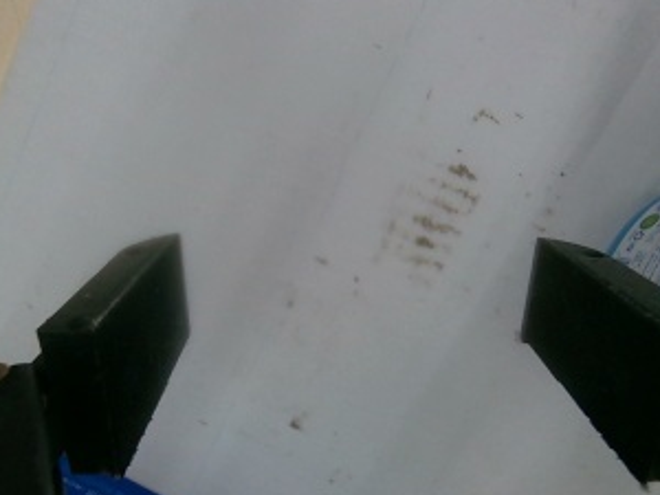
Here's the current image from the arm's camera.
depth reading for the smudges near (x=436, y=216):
28 centimetres
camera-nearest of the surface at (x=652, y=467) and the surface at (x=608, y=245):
the surface at (x=652, y=467)
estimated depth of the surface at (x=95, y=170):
28 centimetres
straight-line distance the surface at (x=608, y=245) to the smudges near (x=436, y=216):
10 centimetres
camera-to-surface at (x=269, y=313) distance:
29 centimetres
